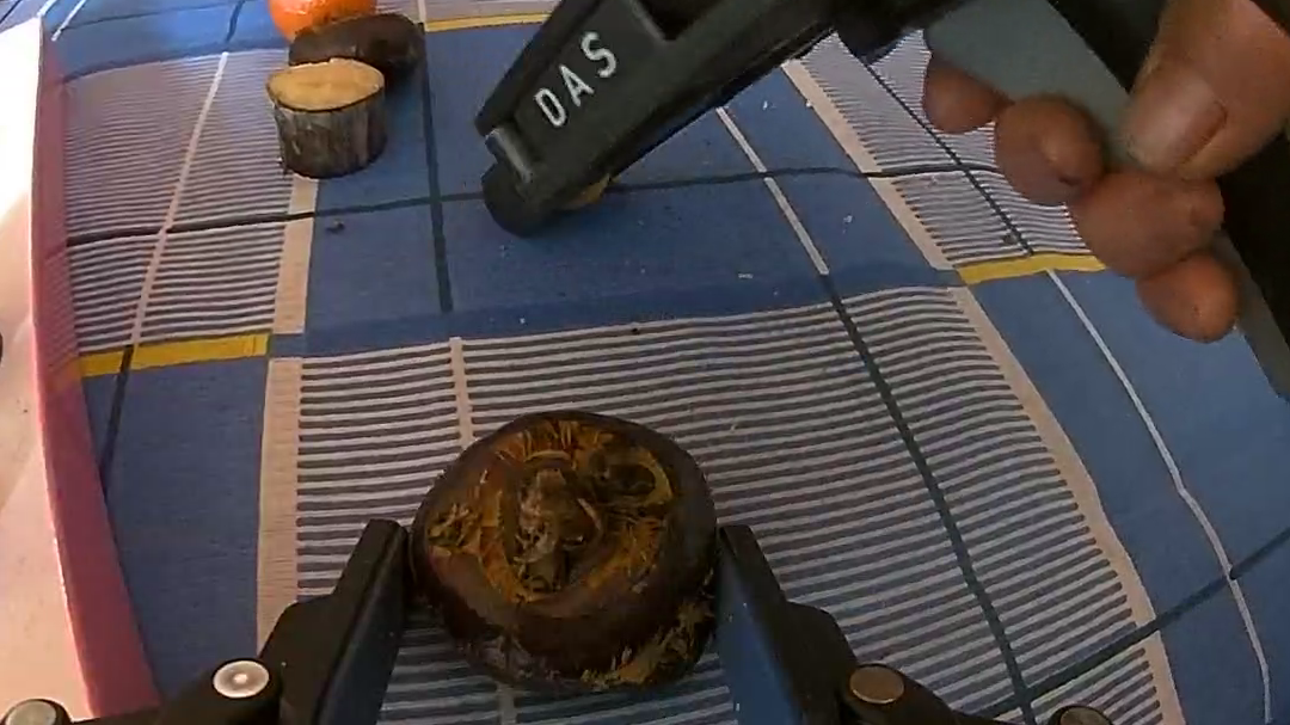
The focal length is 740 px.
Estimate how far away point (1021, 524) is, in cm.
13.3
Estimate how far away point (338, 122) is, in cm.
19.0
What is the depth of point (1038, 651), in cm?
11.4
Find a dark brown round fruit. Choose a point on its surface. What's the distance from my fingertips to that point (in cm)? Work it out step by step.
Where the fingertips would meet: at (554, 537), depth ≈ 13.1 cm
Dark brown round fruit: at (564, 546), depth ≈ 10.2 cm
Ahead = object depth − fingertip depth = 10.2 − 13.1 = -2.9 cm
Right of the fingertips ≈ 0.1 cm
Down from the fingertips ≈ -0.6 cm
Straight-line distance = √(ahead² + right² + down²) = √((-2.9)² + 0.1² + (-0.6)²) = 3.0 cm
